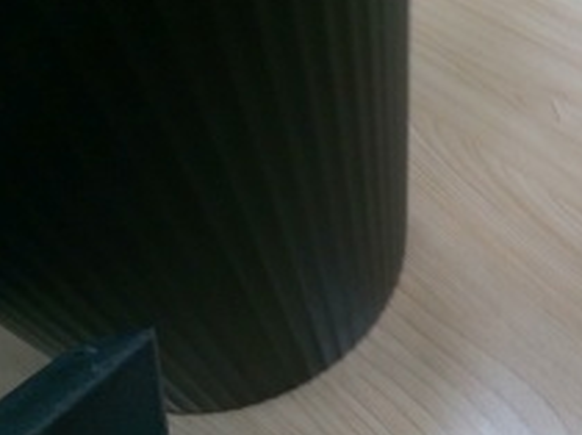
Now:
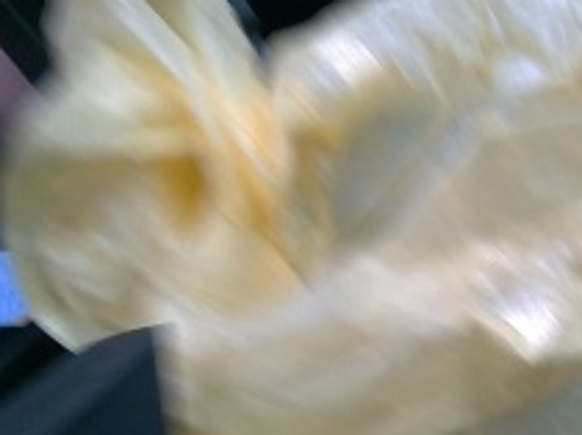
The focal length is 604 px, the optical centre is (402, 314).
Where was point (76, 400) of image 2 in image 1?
on the gripper
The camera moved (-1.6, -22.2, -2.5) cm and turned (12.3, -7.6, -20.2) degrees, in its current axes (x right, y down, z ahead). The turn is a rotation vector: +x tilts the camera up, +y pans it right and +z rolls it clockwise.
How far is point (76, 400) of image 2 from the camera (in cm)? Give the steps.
In image 1: it moves with the camera, so can't triangulate
Depth by eye: about 6.8 cm
